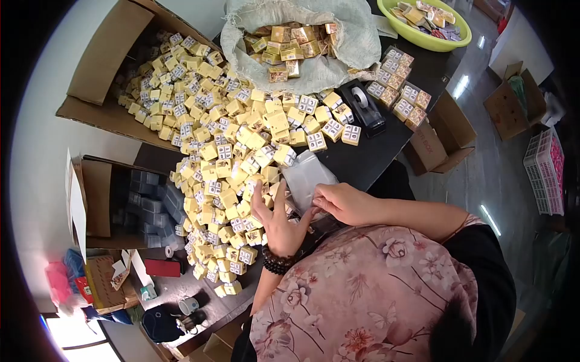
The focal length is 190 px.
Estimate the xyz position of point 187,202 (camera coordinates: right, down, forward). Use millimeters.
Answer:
(-357, 60, 544)

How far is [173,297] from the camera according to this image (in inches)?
27.14

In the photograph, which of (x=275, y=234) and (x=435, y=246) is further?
(x=275, y=234)

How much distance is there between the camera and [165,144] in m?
0.513

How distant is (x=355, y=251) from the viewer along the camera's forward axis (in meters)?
0.258

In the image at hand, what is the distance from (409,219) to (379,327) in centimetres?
18.8

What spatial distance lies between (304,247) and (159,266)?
0.657 metres

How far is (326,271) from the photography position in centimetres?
25.2

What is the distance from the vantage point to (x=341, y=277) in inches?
9.26

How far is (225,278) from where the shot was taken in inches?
20.62

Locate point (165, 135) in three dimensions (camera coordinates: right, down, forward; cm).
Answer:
(-45.5, -17.4, 52.0)

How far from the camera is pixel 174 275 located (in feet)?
2.027

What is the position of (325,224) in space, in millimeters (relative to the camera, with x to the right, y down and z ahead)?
(83, 105, 478)

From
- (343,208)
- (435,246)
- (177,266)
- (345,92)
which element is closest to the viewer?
(435,246)

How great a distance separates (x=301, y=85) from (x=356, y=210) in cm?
36.7

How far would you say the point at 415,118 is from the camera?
367 mm

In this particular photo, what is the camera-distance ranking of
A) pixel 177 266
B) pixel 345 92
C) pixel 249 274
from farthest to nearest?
pixel 177 266 > pixel 249 274 > pixel 345 92

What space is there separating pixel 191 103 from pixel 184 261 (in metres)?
0.650

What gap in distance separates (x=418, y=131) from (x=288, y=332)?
2.996 feet

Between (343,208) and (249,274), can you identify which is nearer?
(343,208)

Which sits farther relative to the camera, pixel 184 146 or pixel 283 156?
pixel 184 146

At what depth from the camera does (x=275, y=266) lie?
0.339m

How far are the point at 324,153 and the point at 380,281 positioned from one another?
0.362 metres
